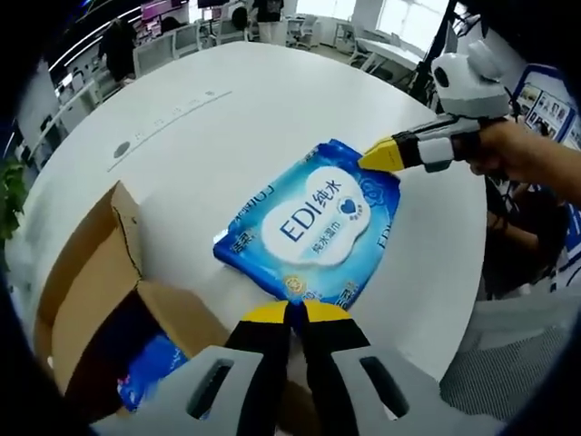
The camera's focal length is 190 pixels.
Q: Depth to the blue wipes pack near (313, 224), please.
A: Around 0.158 metres.
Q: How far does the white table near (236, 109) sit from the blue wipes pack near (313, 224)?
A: ~0.258 metres
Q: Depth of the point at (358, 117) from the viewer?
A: That's 0.306 metres.
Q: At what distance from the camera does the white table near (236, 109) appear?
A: Its depth is about 0.284 metres.
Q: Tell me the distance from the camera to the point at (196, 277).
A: It's about 0.157 metres away.
